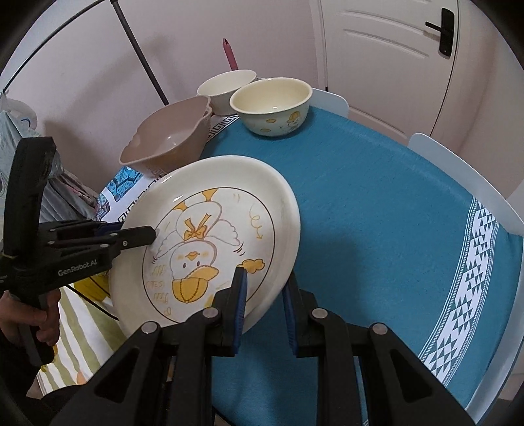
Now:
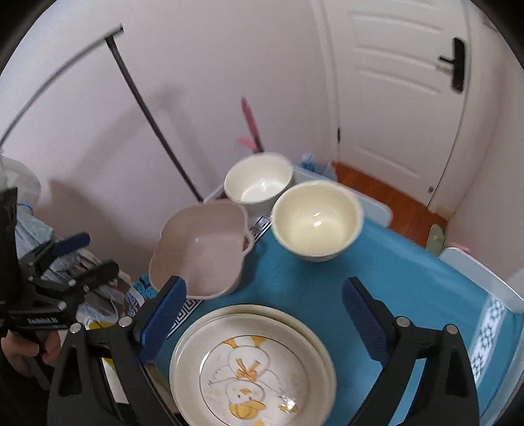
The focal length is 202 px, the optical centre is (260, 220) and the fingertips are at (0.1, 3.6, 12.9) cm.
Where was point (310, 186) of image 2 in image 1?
[268, 80]
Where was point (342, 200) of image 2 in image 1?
[298, 88]
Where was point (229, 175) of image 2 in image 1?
[202, 85]
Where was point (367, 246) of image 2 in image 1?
[326, 130]
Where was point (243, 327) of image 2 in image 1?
[194, 184]
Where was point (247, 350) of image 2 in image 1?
[197, 207]
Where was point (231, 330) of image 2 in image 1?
[181, 192]
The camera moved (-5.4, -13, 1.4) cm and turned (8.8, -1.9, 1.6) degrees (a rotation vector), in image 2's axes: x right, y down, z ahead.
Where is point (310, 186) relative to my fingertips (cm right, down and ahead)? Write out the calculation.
Match in image 1: (268, 80)
Lens distortion: too large to triangulate
Estimated depth ≈ 28.4 cm
Right of the camera ≈ 7.2 cm
Down from the camera ≈ -4.9 cm
From the fingertips = (right, down, depth) - fingertips = (7.2, -4.9, 28.4) - (0.1, 3.6, 12.9) = (7.1, -8.5, 15.5) cm
Between the fingers? no
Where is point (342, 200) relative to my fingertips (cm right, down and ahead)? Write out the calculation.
Match in image 1: (298, 88)
Lens distortion: too large to triangulate
Estimated depth ≈ 26.3 cm
Right of the camera ≈ 11.3 cm
Down from the camera ≈ -2.7 cm
From the fingertips = (right, down, depth) - fingertips = (11.3, -2.7, 26.3) - (0.1, 3.6, 12.9) = (11.2, -6.3, 13.4) cm
Between the fingers? no
